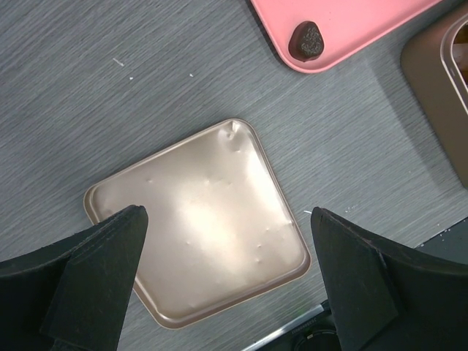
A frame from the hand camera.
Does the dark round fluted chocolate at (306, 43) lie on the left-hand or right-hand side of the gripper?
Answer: right
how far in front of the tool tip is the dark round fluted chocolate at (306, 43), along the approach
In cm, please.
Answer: approximately 16.5 cm
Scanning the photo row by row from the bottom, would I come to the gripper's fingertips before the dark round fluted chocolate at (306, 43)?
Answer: yes
